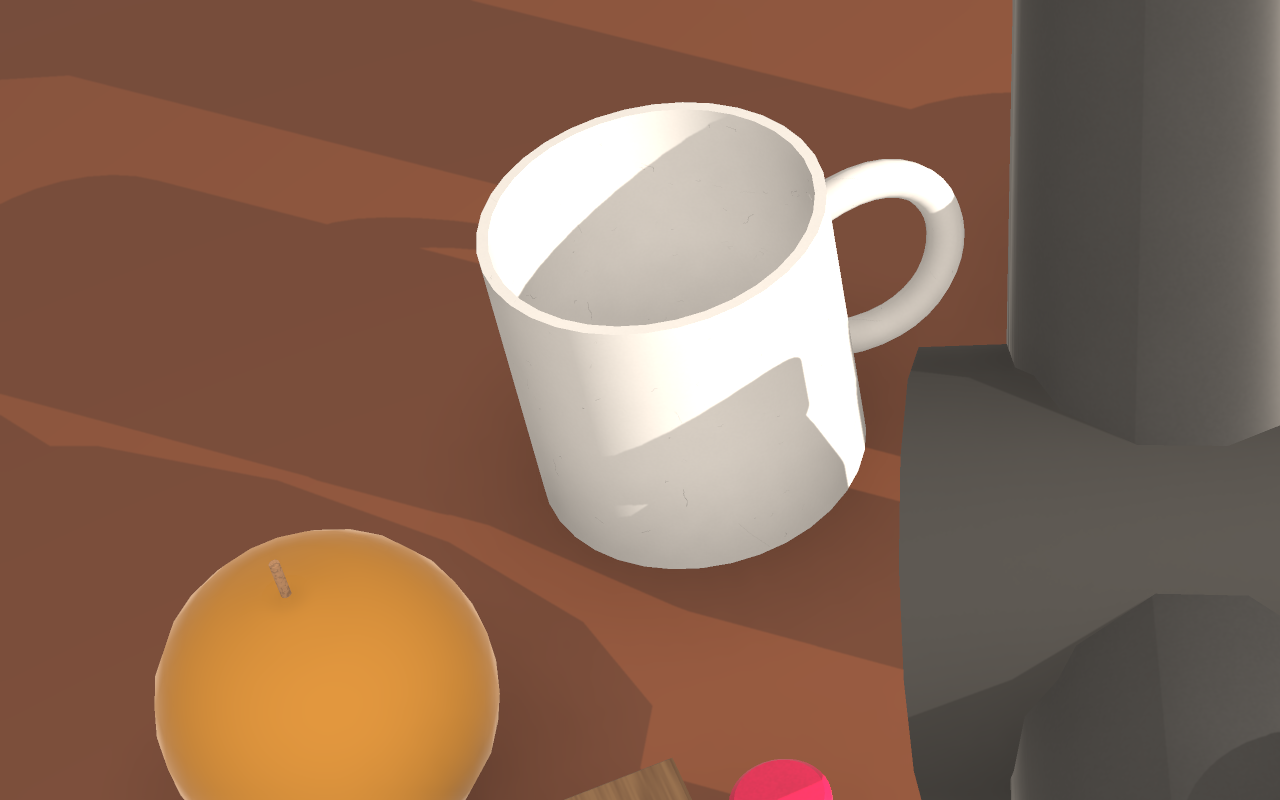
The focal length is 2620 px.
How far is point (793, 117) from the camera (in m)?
0.809
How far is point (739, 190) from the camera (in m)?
0.697
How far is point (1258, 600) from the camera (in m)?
0.442
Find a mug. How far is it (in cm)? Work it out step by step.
Position in the image: (721, 383)
Opposite edges: (620, 560), (758, 114)
Span in the image = √((758 - 620)² + (560 - 114)²) = 467 px
Actual span ≈ 12.1 cm
Depth = focal length × actual span / span in the image = 2620 × 12.1 / 467 = 67.9 cm
